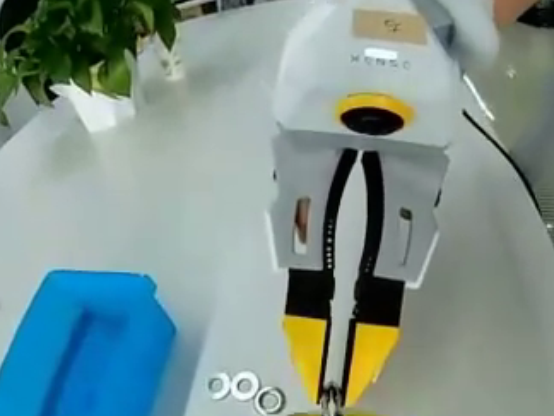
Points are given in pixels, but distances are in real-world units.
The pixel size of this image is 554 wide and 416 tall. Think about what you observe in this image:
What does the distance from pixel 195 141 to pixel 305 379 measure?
1.271ft

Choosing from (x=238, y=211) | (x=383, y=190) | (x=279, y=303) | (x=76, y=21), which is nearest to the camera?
(x=383, y=190)

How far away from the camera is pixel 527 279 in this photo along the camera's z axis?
0.214 metres

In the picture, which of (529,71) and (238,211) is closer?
(238,211)

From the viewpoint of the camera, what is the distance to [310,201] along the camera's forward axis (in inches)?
6.58

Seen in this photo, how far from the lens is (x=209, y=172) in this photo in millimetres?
409

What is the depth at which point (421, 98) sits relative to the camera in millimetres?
107

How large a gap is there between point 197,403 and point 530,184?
0.361m

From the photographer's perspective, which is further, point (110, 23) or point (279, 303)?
point (110, 23)

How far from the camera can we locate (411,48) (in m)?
0.101

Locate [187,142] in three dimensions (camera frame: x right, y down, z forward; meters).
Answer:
(-0.124, -0.091, 0.483)

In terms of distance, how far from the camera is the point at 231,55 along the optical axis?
2.646ft

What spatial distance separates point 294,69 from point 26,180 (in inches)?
26.33

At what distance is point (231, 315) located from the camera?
0.254m

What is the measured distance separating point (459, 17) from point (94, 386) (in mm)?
309

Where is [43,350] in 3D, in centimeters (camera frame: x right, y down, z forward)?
(-19.6, 10.6, 23.3)

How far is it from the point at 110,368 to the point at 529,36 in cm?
504.3

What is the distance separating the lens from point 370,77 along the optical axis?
0.347ft

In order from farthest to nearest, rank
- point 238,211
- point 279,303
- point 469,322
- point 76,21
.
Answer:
point 76,21
point 238,211
point 279,303
point 469,322

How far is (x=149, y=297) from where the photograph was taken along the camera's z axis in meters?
0.224

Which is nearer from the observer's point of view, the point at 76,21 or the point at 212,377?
the point at 212,377

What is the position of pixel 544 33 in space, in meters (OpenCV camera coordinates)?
(3.452, -2.542, 3.477)

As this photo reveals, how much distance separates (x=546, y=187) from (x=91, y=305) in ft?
1.418
